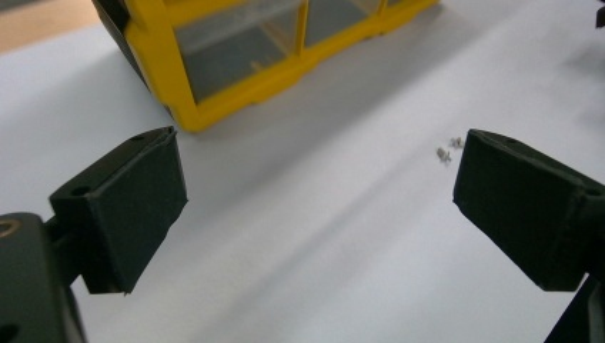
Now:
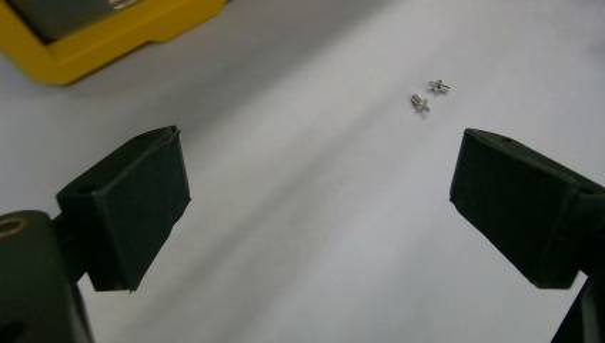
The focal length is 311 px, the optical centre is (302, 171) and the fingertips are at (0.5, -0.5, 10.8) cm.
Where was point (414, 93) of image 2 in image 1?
[440, 147]
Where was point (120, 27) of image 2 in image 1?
[240, 93]
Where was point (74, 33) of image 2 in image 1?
[212, 97]
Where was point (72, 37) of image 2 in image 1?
[210, 100]
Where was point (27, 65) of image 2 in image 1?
[186, 118]
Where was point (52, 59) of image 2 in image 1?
[198, 114]
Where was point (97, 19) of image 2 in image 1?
[227, 87]
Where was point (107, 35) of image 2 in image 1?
[232, 98]
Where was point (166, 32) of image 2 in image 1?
[262, 95]
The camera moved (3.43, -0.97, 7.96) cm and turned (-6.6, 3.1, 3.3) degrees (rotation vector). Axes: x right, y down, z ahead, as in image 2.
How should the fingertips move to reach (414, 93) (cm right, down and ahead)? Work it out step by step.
Match in image 1: (440, 147)
Lens distortion: small, but there's too little parallax to triangulate reliably
Depth by eye ≈ 22.9 cm
Right of the camera = (x - centre x) · depth / focal length = (414 - 302) · 22.9 / 311 = 8.2 cm
Down from the camera = (y - centre y) · depth / focal length = (93 - 171) · 22.9 / 311 = -5.7 cm
From the fingertips = (right, down, depth) - fingertips = (8.2, -5.7, 22.9) - (0.5, -0.5, 10.8) = (7.7, -5.2, 12.1) cm
Would the fingertips close on that exact spot? no
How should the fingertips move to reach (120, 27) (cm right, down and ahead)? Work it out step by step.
Match in image 1: (240, 93)
Lens distortion: small
Without the rotation = (240, 93) rotated by (6.6, -3.1, -3.3) degrees = (214, 57)
Disparity in x = 214 - 120 = 94 px
Pixels from centre = 214 - 302 = -88 px
Depth = (focal length · move right - pixels from centre · move ahead) / disparity = (311 · 3.43 - (-88) · 7.96) / 94 = (1066.73 - (-700.48)) / 94 = 1767.21 / 94 = 18.8 cm
Right of the camera = (x - centre x) · depth / focal length = (120 - 302) · 18.8 / 311 = -11.0 cm
Down from the camera = (y - centre y) · depth / focal length = (27 - 171) · 18.8 / 311 = -8.7 cm
From the fingertips = (right, down, depth) - fingertips = (-11.0, -8.7, 18.8) - (0.5, -0.5, 10.8) = (-11.5, -8.2, 8.0) cm
Would the fingertips close on that exact spot? no
